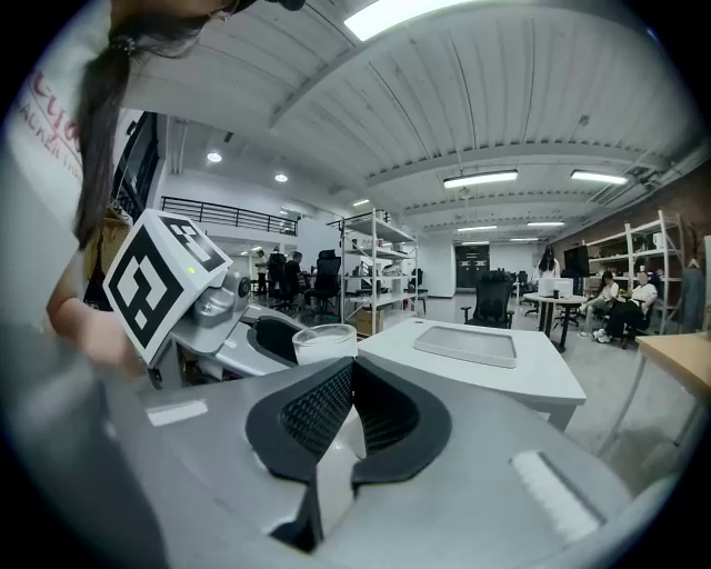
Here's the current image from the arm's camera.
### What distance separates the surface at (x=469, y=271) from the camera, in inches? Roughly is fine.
182 in

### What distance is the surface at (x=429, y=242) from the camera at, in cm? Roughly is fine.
474 cm

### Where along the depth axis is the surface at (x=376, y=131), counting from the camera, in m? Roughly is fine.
1.34 m

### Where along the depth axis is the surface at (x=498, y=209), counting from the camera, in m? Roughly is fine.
2.79 m

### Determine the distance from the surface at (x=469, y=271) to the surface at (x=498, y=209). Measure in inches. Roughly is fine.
89 in

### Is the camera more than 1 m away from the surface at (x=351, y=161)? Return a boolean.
True

